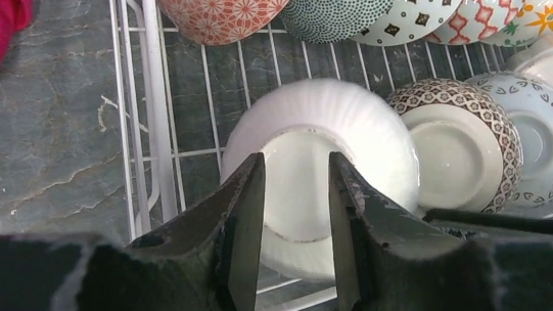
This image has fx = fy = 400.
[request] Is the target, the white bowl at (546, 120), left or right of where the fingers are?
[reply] My answer: right.
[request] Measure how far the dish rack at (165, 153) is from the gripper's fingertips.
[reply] Around 4.7 cm, I'd say.
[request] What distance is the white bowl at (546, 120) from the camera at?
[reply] The white bowl at (546, 120) sits about 27.7 cm away.
